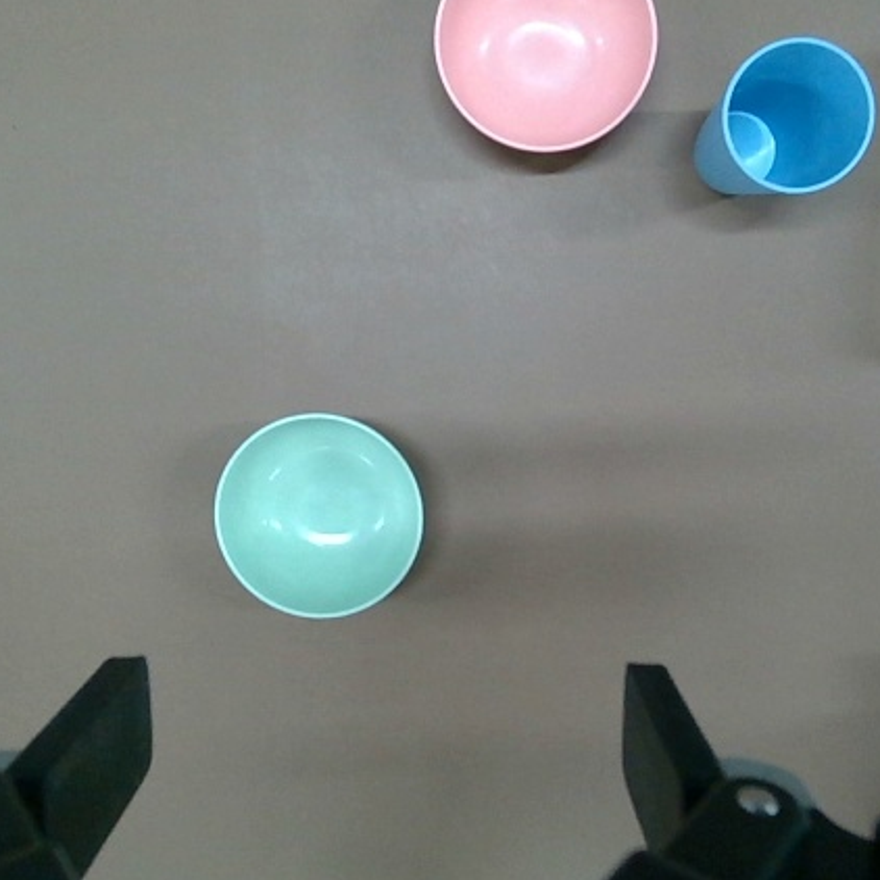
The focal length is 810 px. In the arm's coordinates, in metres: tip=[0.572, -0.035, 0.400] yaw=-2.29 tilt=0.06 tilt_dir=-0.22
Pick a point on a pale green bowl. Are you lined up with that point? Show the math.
Pale green bowl: at (318, 516)
Where the gripper would land: (443, 434)
Error right in the picture ≈ -0.090 m
Error up in the picture ≈ -0.057 m
Picture right, in the arm's axes = (cos(yaw), sin(yaw)) = (cos(-2.29), sin(-2.29)) = (-0.659, -0.752)
Picture up, in the arm's axes = (-sin(yaw), cos(yaw)) = (0.752, -0.659)
Move = error right × picture right + error up × picture up = -0.090 × (-0.659, -0.752) + (-0.057) × (0.752, -0.659) = (0.016, 0.105) m
New position = tip + move = (0.572, -0.035) + (0.016, 0.105) = (0.588, 0.070) m
Distance to move = √(0.016² + 0.105²) = 0.106 m
Lined up (within 0.02 m)? 0.106 ≥ 0.02, so no
